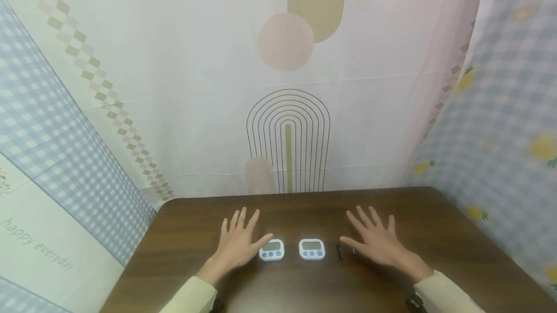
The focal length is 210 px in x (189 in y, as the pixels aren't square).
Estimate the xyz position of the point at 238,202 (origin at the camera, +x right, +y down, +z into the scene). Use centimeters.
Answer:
(-13.8, 18.3, 75.4)

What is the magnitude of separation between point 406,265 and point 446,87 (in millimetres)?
500

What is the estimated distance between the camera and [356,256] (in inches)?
21.55

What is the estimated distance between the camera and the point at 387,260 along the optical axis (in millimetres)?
445

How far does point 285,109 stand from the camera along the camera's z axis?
0.573 metres

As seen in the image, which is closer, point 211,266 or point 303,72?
point 211,266

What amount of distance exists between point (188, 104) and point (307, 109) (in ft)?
1.034

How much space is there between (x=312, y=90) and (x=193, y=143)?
379 millimetres

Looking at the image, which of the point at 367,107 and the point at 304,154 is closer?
the point at 367,107

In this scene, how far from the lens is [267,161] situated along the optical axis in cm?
67.5

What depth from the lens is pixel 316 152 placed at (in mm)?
666

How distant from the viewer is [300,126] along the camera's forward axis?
1.988ft

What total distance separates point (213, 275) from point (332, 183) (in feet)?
1.616

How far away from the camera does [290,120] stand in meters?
0.598

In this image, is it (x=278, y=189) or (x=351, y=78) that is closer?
(x=351, y=78)

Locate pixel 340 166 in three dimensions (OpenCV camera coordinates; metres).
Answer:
(0.215, 0.036, 0.702)

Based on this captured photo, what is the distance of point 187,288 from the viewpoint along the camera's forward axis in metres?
0.401

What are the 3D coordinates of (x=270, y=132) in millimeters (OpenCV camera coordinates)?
(-20, -80, 612)

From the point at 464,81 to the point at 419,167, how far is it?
31.4cm

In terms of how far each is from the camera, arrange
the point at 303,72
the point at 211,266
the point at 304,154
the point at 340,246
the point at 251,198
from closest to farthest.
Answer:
the point at 211,266, the point at 303,72, the point at 340,246, the point at 304,154, the point at 251,198

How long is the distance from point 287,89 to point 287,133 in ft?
0.477

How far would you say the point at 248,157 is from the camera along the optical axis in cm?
66.0

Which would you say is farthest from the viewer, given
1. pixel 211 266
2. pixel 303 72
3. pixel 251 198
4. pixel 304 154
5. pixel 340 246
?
pixel 251 198
